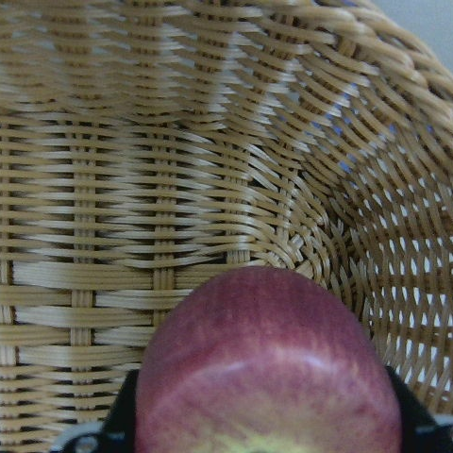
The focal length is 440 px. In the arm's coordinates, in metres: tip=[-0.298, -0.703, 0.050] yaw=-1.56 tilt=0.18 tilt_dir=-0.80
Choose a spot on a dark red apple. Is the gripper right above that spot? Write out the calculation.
Dark red apple: at (260, 365)
Where the gripper would land: (257, 384)
Offset right in the picture ≈ -0.008 m
Offset up in the picture ≈ 0.022 m
Picture right, in the arm's axes = (cos(yaw), sin(yaw)) = (cos(-1.56), sin(-1.56)) = (0.011, -1.000)
Picture up, in the arm's axes = (-sin(yaw), cos(yaw)) = (1.000, 0.011)
Move = offset right * picture right + offset up * picture up = -0.008 * (0.011, -1.000) + 0.022 * (1.000, 0.011) = (0.022, 0.008) m
New position = tip + move = (-0.298, -0.703) + (0.022, 0.008) = (-0.276, -0.695) m
Length of the move = sqrt(0.022^2 + 0.008^2) = 0.023 m
Lined up (within 0.02 m)? 0.023 >= 0.02, so no
